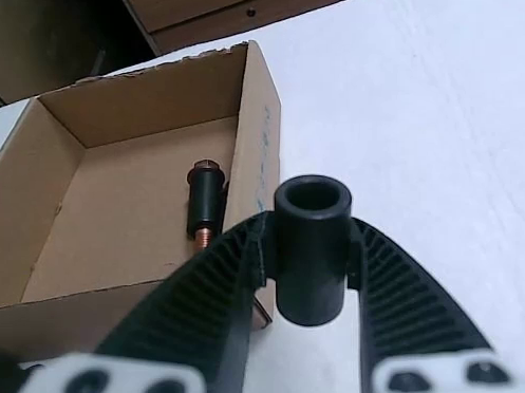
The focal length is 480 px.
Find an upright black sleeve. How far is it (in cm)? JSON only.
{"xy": [314, 243], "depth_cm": 11.6}
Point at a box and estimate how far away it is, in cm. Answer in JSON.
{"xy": [138, 191], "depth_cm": 28.3}
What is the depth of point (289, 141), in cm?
27.7
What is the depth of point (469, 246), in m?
0.21
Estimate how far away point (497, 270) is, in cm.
19.7
